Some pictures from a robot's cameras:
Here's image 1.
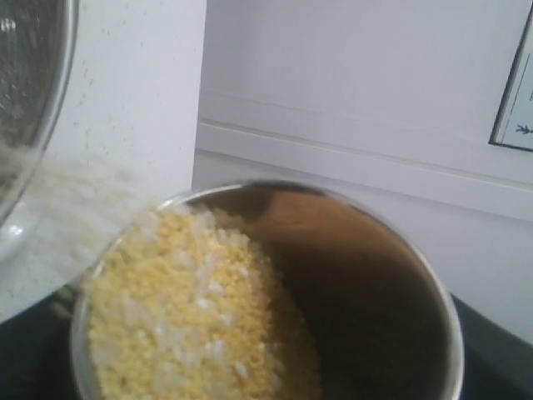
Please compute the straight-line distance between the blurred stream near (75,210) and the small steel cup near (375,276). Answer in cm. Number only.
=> 22.2
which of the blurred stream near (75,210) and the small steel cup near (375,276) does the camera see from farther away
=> blurred stream
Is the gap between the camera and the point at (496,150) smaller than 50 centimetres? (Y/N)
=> N.
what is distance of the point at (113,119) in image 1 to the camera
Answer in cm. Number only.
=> 28.3
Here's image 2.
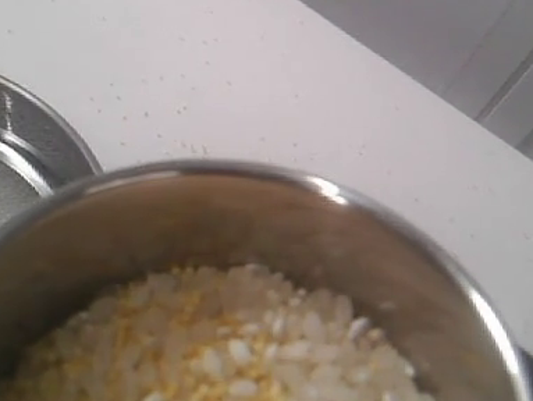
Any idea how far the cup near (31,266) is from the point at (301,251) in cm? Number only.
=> 3.9
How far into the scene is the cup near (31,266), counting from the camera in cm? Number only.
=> 8.9
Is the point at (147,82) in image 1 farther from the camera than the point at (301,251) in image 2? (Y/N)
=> Y.
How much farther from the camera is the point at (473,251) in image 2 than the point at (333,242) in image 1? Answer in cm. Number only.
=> 30.3
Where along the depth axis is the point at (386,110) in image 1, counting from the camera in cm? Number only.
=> 77.0
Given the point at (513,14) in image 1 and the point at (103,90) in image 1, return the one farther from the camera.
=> point at (513,14) in image 1
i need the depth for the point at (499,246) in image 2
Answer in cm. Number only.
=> 40.9
